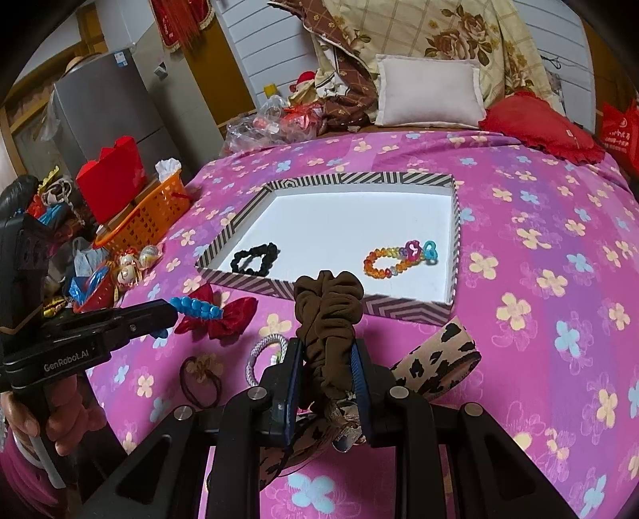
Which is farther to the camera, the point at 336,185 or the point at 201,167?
the point at 201,167

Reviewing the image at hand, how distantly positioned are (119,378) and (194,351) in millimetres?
179

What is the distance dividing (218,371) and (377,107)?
0.951 m

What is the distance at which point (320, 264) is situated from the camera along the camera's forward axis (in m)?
0.296

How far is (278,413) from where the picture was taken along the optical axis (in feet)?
0.231

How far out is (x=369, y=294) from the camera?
20.3cm

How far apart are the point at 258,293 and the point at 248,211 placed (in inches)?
7.00

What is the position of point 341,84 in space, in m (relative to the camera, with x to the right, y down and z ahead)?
(0.076, -0.785, 0.730)

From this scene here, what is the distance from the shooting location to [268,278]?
0.249 meters

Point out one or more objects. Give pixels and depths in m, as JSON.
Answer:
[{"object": "brown scrunchie", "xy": [328, 315], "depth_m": 0.124}]

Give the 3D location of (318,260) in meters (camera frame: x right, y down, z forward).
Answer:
(-0.004, -0.029, 0.302)

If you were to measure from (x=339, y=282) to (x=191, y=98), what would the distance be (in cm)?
174.9

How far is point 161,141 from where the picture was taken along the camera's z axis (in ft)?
3.399

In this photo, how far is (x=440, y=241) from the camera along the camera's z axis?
265mm

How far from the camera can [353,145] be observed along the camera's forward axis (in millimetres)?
545

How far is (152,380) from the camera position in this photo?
0.828ft

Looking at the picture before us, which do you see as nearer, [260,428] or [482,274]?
[260,428]

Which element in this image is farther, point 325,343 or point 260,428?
point 325,343
